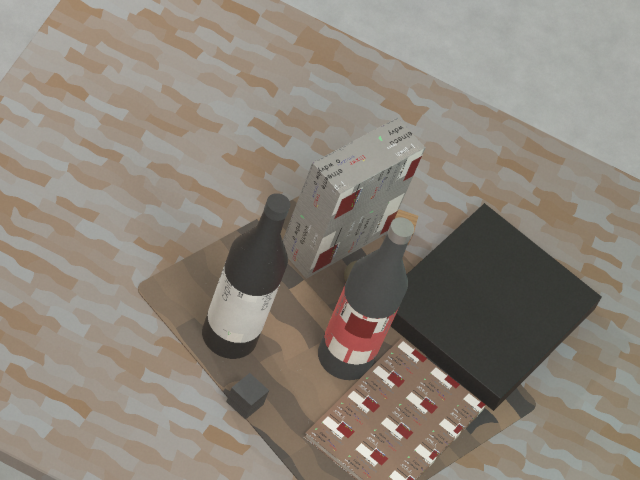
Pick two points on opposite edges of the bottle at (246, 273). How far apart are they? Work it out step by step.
True size ≈ 7.6 cm
Endpoints: (224, 265), (279, 285)
Size in pixels = √((279 - 224)² + (285 - 265)²) = 59 px
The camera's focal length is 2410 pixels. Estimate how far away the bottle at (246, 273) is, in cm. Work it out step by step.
Distance from the camera = focal length × true size / size in pixels = 2410 × 7.6 / 59 = 310.4 cm
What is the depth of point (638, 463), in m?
3.270
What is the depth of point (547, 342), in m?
3.308
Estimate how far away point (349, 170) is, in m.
3.187
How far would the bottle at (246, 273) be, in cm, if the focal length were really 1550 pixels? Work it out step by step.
Distance from the camera = focal length × true size / size in pixels = 1550 × 7.6 / 59 = 199.7 cm
